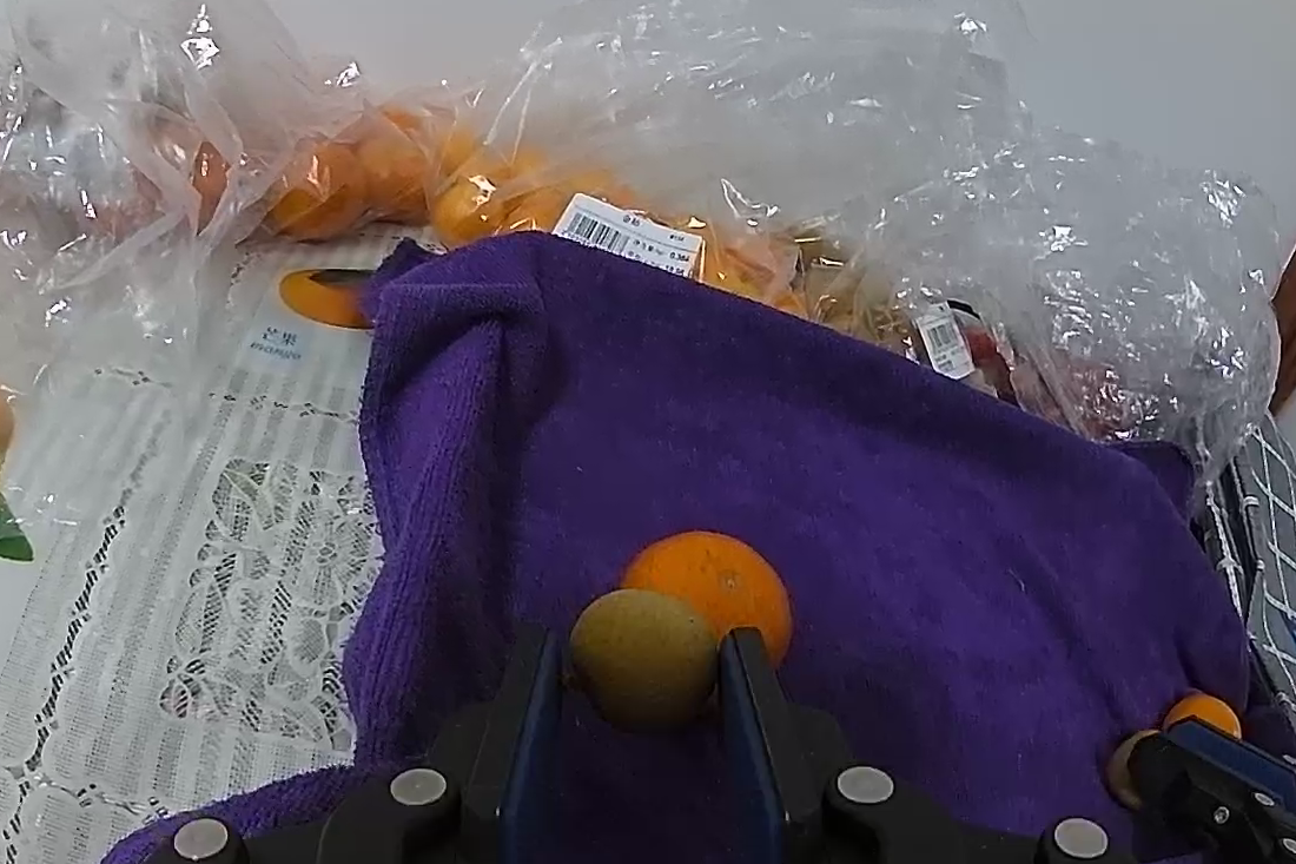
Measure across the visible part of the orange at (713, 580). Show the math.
Actual span: about 3.9 cm
Edges: (647, 547), (793, 620)
Apparent span = sqrt((793 - 647)^2 + (620 - 547)^2) = 163 px
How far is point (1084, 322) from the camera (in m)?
0.340
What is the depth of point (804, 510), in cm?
23.2
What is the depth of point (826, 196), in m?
0.326
